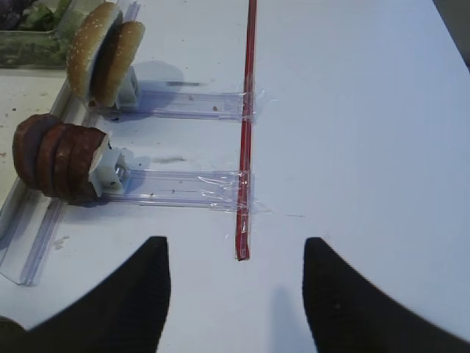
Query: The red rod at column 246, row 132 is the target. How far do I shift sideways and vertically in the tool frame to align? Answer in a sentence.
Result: Shift 1.1 centimeters to the right and 2.7 centimeters down.
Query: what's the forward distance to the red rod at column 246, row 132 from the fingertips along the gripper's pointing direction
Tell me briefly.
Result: Approx. 24.7 centimeters.
